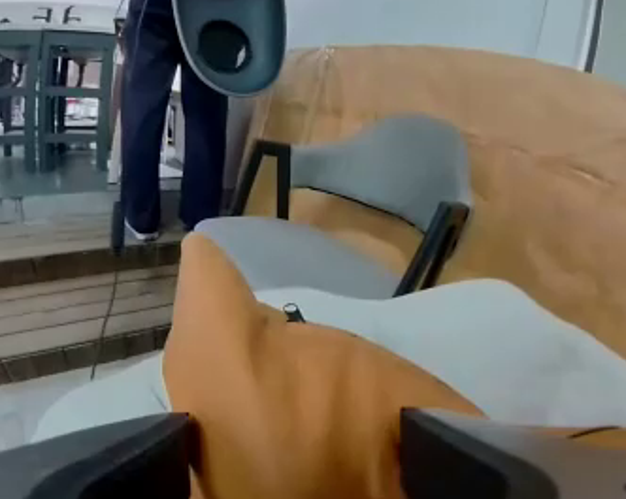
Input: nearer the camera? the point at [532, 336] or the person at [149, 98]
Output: the point at [532, 336]
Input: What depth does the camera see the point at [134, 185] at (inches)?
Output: 33.5 inches
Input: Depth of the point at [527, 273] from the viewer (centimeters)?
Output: 58.0 centimeters
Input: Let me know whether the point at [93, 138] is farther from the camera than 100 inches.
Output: no
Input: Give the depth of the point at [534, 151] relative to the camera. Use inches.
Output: 21.5 inches
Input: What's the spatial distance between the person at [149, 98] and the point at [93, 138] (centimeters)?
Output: 90.1 centimeters
